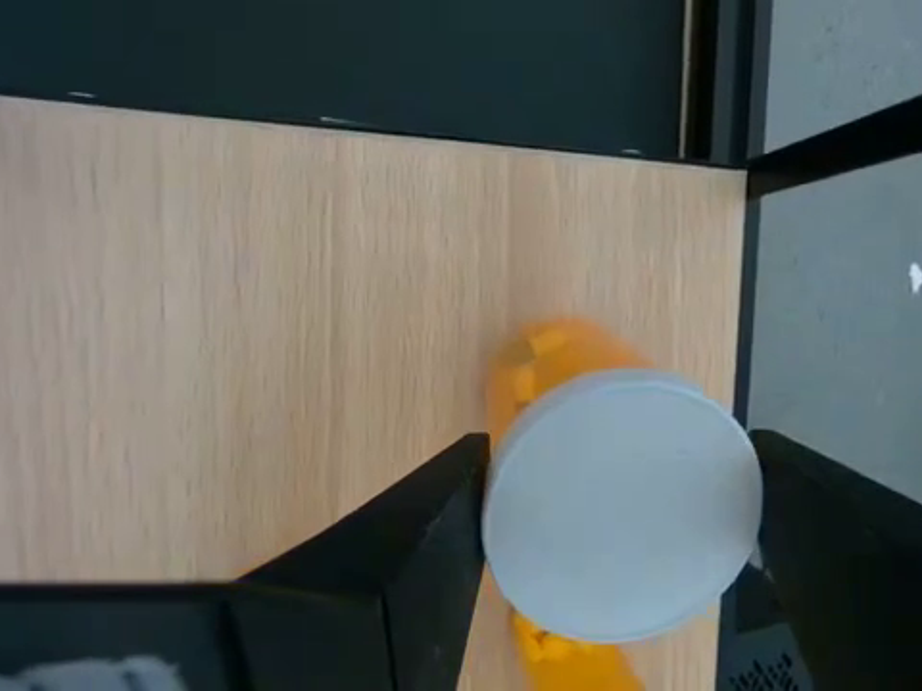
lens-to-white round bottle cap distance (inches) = 3.7
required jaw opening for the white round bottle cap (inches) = 1.7
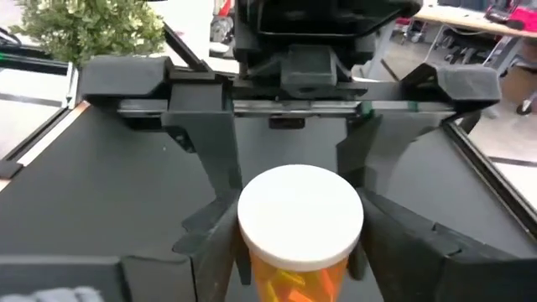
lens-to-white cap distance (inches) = 3.7
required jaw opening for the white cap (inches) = 1.6
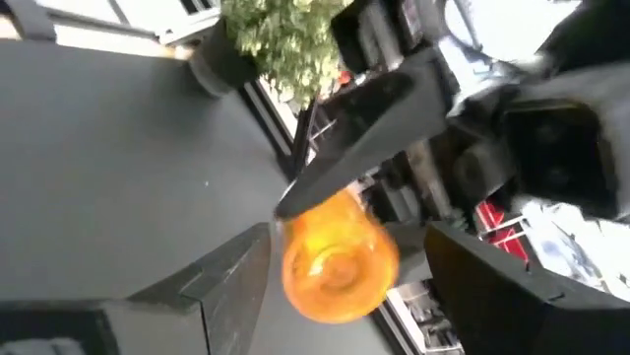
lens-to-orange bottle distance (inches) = 4.4
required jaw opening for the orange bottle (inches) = 1.6
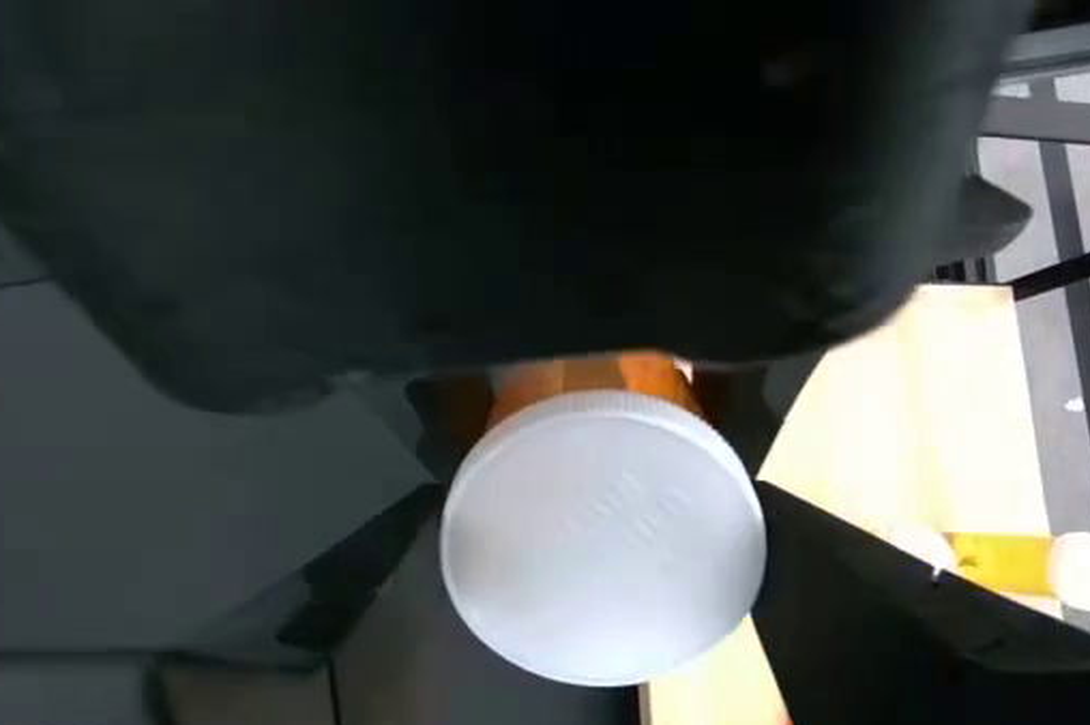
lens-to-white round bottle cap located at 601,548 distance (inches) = 3.7
